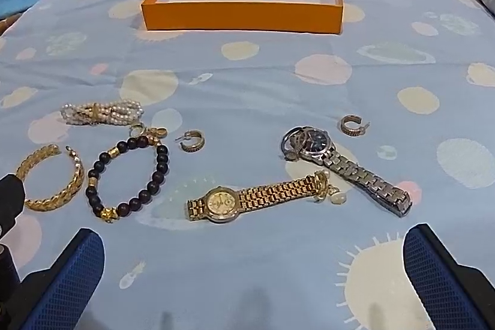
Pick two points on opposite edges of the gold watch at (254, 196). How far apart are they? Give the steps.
Physical size ≈ 8.9 cm
Endpoints: (187, 213), (328, 179)
Size in the image = √((328 − 187)² + (213 − 179)²) = 145 px
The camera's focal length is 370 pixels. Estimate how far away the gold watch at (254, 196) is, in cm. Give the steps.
Depth = focal length × physical size / size in the image = 370 × 8.9 / 145 = 22.7 cm
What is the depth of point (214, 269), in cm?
19.2
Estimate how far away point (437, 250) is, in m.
0.093
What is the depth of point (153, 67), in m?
0.330
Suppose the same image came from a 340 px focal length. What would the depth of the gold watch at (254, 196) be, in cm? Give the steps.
Depth = focal length × physical size / size in the image = 340 × 8.9 / 145 = 20.9 cm
